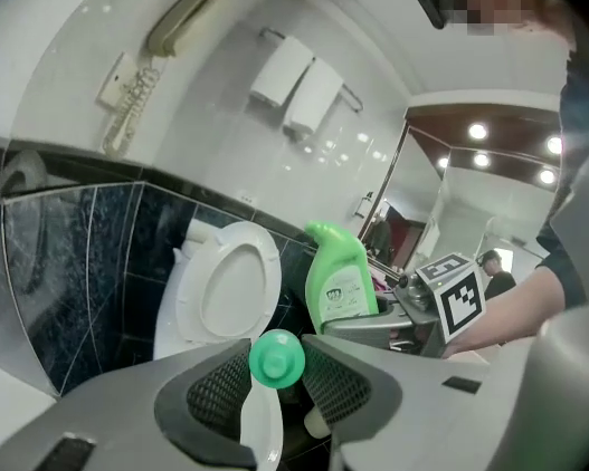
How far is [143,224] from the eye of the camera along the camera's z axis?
52.1 cm

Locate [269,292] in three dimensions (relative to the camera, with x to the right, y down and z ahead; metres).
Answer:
(-0.087, 0.208, 0.583)

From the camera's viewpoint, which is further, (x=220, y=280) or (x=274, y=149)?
(x=274, y=149)

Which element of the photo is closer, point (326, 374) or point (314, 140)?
point (326, 374)

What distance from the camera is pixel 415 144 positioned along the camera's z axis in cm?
113.3

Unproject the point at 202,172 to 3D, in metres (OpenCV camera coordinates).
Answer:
(-0.351, -0.256, 0.590)

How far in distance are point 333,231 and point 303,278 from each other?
2.389 ft

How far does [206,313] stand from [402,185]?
4.742ft

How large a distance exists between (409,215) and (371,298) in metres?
1.44

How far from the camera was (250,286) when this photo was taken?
57.1 centimetres

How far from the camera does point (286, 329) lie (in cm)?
108.1

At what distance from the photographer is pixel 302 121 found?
60.8cm

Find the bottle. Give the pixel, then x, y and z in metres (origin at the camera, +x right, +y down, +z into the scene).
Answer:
(339, 281), at (0.051, 0.051, 0.184)

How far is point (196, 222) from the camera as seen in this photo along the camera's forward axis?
585 millimetres

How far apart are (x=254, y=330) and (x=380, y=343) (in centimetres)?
52.6

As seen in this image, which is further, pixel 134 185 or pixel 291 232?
pixel 291 232

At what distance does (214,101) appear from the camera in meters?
0.52

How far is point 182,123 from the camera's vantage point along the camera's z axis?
0.50m
